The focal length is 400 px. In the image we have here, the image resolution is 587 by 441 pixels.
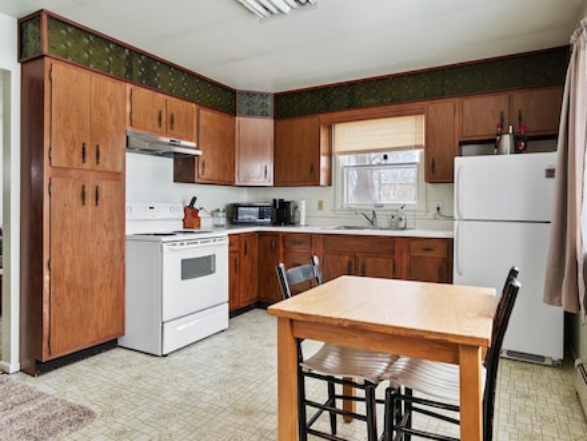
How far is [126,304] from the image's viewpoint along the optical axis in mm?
3343

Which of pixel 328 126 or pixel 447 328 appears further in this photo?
pixel 328 126

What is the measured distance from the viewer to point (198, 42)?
321 centimetres

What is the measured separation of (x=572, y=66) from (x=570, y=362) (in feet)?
6.77

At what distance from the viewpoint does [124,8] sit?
105 inches

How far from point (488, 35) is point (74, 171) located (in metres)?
3.25

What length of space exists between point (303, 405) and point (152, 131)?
108 inches

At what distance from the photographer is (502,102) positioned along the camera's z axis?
3440mm

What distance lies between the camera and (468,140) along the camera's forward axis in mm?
3618

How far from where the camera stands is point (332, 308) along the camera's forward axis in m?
1.58

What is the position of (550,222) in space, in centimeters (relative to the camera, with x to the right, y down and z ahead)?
(178, 1, 272)

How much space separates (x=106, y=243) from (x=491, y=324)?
281cm

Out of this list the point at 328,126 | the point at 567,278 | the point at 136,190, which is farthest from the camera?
the point at 328,126

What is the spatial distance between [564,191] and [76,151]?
332 centimetres

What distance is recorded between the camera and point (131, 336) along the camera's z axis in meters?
3.31

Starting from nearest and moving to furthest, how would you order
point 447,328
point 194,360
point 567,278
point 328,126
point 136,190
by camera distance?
point 447,328 → point 567,278 → point 194,360 → point 136,190 → point 328,126

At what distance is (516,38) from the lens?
3.01m

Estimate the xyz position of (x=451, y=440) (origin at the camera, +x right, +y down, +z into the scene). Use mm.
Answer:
(581, 802, 1475)

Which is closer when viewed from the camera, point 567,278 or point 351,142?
point 567,278

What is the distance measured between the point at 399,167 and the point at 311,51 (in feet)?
5.31

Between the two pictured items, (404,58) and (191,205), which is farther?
(191,205)

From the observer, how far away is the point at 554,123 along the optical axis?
325 cm

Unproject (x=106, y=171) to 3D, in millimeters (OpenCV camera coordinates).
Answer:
(-1457, -383, 3169)
